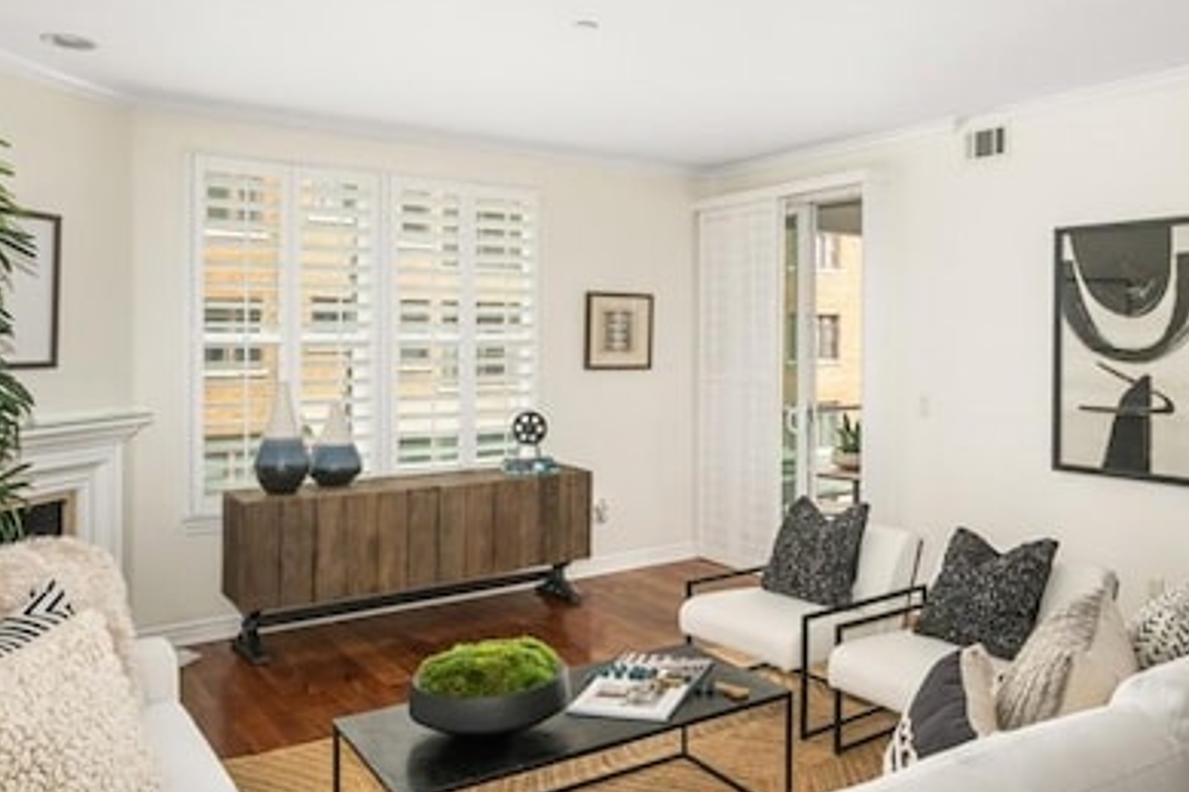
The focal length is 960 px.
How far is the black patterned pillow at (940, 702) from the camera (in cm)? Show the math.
Opposite edges: (882, 772), (996, 659)
True size ≈ 29.7 cm
Size in the image = sqrt((996 - 882)^2 + (772 - 659)^2) = 161 px
Distance from the camera = focal length * true size / size in the image = 960 * 29.7 / 161 = 177.1 cm
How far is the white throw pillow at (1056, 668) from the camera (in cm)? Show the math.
Opposite edges: (994, 690), (1133, 646)
True size ≈ 27.9 cm
Size in the image = sqrt((1133 - 994)^2 + (690 - 646)^2) = 146 px
Distance from the camera = focal length * true size / size in the image = 960 * 27.9 / 146 = 183.5 cm
